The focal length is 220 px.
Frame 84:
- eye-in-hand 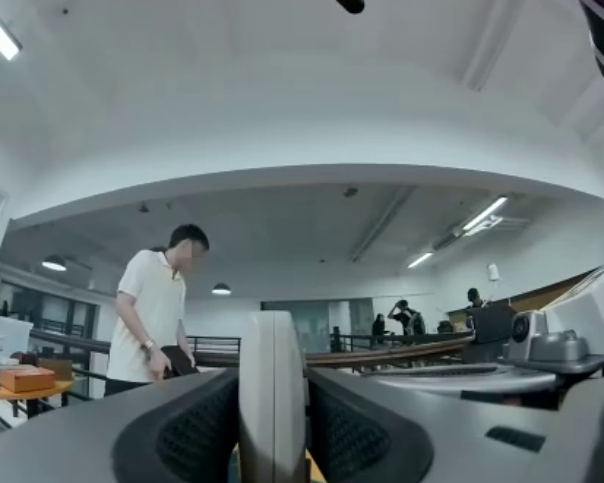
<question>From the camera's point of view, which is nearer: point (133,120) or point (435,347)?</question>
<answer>point (435,347)</answer>
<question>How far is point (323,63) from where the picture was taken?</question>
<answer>2.17 m</answer>
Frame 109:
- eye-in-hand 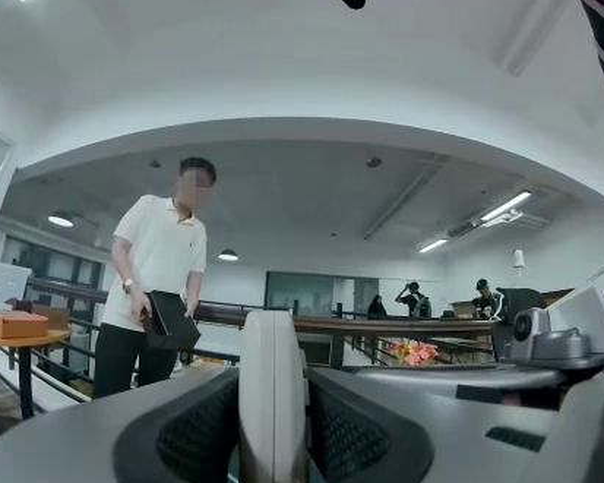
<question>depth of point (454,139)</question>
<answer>1.49 m</answer>
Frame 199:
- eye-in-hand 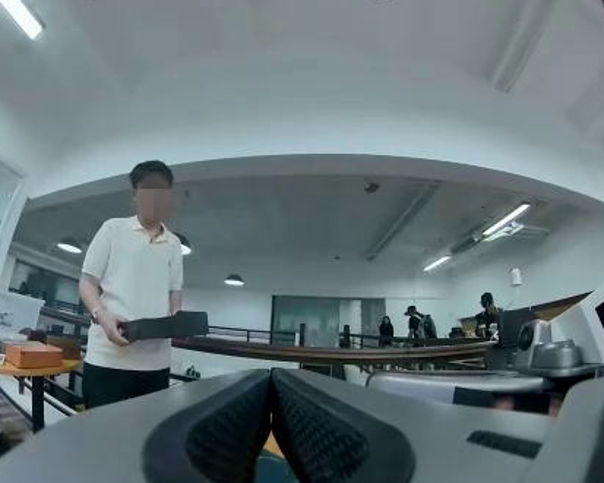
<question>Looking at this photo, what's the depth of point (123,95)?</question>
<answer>2.14 m</answer>
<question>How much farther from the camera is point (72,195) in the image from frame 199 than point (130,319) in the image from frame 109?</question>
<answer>0.95 m</answer>
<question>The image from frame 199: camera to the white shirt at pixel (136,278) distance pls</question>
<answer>0.78 m</answer>
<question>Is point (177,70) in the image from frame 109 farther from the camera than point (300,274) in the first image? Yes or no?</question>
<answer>no</answer>
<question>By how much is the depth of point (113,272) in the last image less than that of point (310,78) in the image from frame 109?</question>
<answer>0.85 m</answer>
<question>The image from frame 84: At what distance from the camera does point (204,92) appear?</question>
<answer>2.04 m</answer>
